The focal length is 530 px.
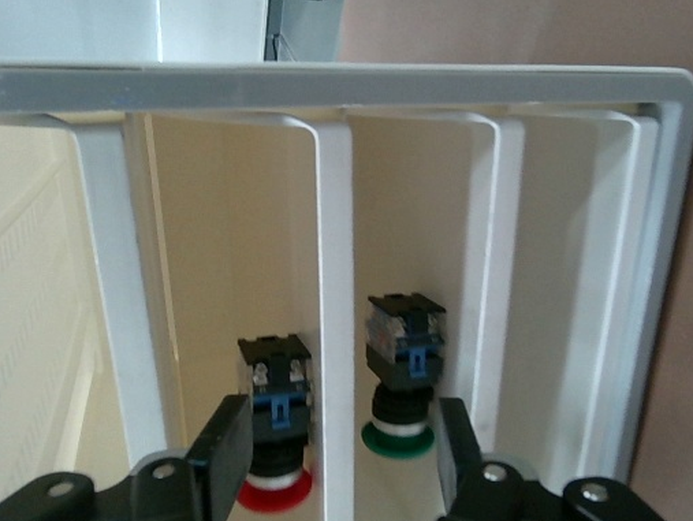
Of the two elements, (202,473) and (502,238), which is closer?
(202,473)

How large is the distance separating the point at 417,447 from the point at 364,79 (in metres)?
0.196

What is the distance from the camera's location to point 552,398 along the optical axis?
0.286 metres

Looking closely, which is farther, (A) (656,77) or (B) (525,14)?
(B) (525,14)

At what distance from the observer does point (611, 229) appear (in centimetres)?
23.3

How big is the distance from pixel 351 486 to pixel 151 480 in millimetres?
123

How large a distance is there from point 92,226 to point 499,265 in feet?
0.467

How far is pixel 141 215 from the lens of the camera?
6.47 inches

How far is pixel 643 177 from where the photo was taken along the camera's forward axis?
0.214m

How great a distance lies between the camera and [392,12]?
47.6 cm

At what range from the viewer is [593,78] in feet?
0.601

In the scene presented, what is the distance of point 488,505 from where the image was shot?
0.336 ft

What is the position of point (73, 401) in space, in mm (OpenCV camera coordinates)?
(-199, 103, 400)

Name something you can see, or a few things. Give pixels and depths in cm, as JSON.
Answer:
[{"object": "red-capped button", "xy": [276, 434], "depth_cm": 24.5}]

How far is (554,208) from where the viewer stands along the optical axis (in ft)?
0.873

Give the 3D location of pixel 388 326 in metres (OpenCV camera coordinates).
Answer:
(0.021, 0.032, 0.263)

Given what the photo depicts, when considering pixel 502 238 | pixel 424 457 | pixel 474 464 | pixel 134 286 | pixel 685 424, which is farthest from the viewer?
pixel 424 457
